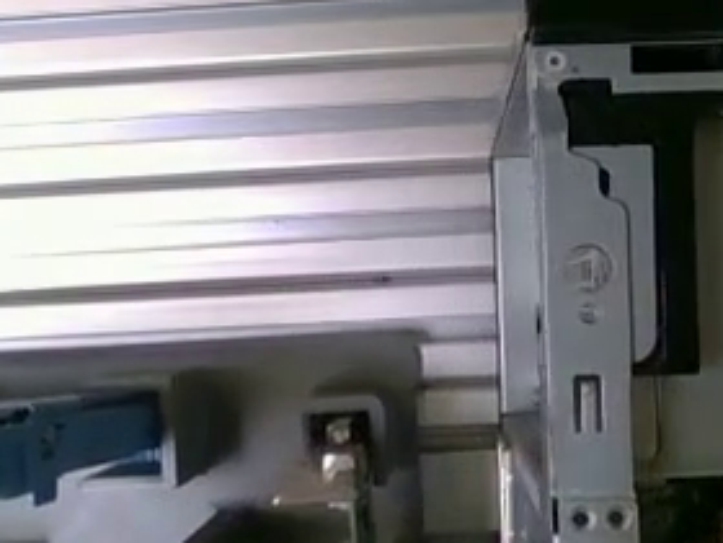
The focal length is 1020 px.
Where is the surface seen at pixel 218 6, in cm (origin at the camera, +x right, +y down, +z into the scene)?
(-5.2, -9.6, 38.4)

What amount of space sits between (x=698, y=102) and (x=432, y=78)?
181mm

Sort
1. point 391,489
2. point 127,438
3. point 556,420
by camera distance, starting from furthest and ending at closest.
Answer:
point 391,489 → point 127,438 → point 556,420

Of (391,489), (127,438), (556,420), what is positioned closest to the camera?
(556,420)

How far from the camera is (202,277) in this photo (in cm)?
38.0

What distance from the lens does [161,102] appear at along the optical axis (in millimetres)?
384

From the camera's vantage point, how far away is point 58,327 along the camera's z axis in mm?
384

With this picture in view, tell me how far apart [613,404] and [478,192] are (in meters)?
0.18

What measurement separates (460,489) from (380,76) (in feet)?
0.50

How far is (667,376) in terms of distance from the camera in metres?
0.21

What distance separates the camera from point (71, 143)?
0.39m

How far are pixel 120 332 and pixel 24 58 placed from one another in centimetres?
10.7

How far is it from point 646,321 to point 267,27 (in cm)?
22.7

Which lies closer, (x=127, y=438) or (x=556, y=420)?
(x=556, y=420)

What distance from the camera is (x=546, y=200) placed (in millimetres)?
200

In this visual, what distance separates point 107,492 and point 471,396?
0.447ft

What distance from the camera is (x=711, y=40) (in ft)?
0.67

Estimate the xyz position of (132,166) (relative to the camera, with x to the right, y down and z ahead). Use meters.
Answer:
(-0.083, -0.038, 0.384)

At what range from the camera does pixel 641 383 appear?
21.1cm

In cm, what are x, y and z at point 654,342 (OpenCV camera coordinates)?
(5.8, 1.4, 19.9)

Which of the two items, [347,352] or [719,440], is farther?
[347,352]

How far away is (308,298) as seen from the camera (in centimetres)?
37.6
